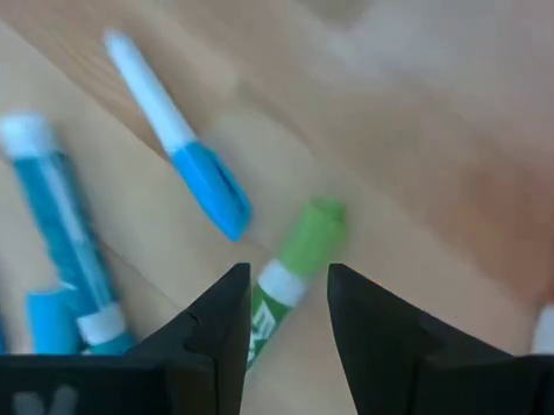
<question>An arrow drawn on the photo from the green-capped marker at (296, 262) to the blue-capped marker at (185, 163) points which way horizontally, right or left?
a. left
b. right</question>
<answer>a</answer>
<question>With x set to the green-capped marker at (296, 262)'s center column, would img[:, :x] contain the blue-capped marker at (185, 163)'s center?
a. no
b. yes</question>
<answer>b</answer>
